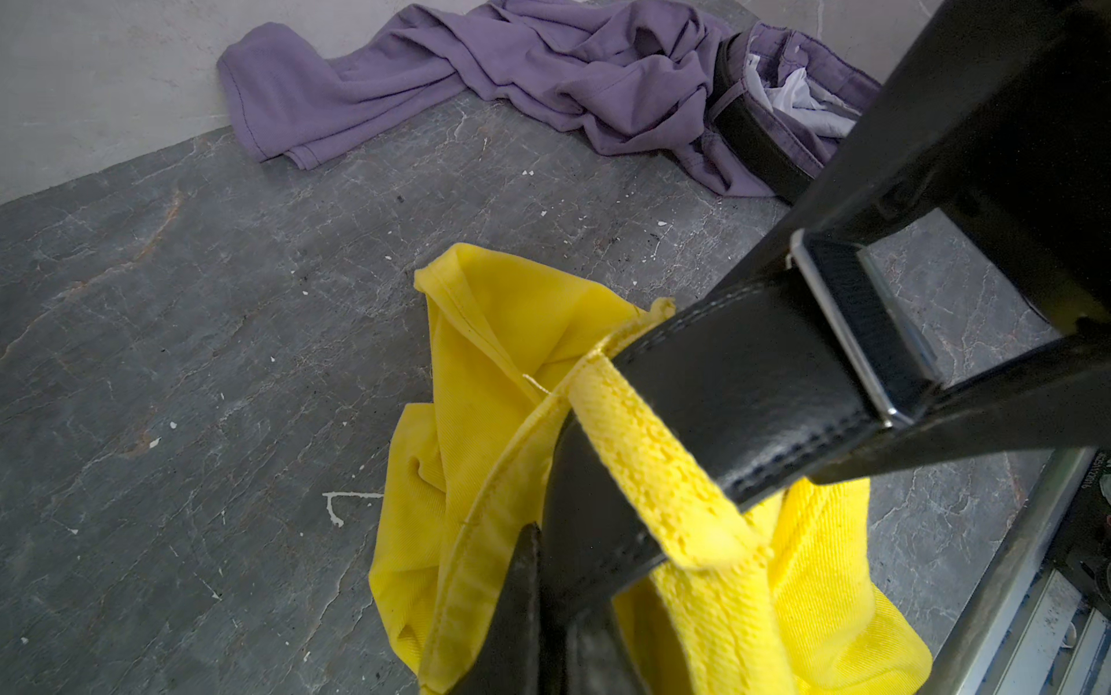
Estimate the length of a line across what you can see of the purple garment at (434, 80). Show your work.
Actual size ≈ 47.3 cm
Endpoints: (218, 67), (706, 98)
Size in pixels = √((706 − 218)² + (98 − 67)²) = 489 px
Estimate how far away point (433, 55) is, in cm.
41.9
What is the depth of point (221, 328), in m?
0.311
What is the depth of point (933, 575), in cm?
28.8
